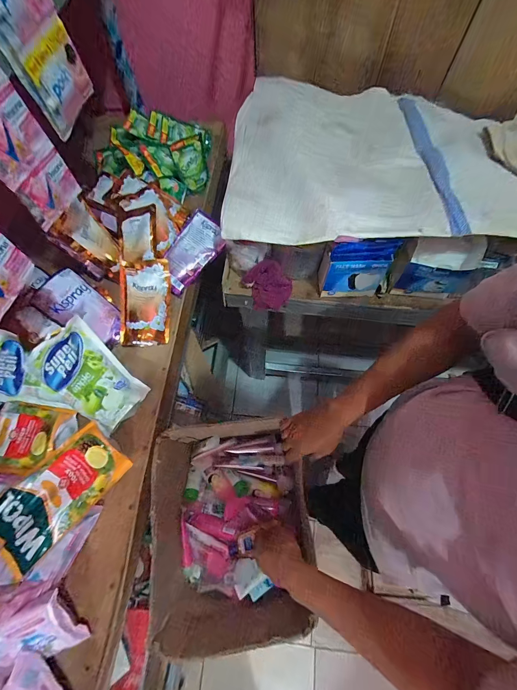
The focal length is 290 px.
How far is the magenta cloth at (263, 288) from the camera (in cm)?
70.0
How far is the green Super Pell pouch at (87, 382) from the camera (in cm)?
57.7
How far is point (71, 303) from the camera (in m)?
0.63
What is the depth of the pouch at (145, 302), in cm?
65.9
